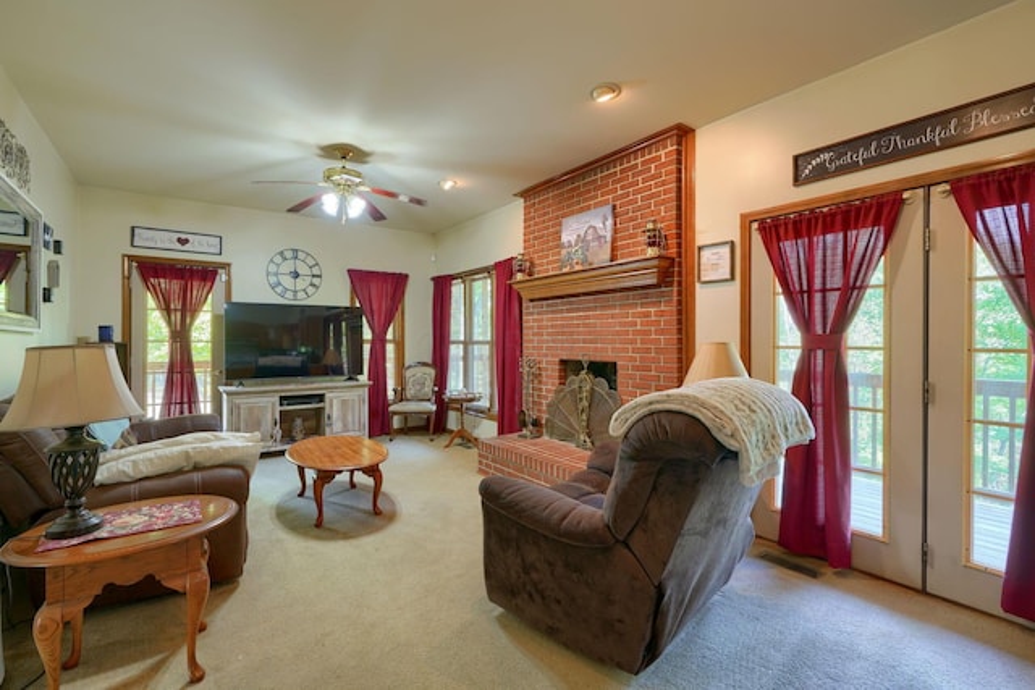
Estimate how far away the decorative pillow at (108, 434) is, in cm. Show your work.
Edge pixels: (88, 431), (130, 424)
Physical size ≈ 25.3 cm
Apparent size = √((130 − 88)² + (431 − 424)²) = 43 px
Focal length ≈ 460 px
Depth = focal length × physical size / apparent size = 460 × 25.3 / 43 = 270.7 cm
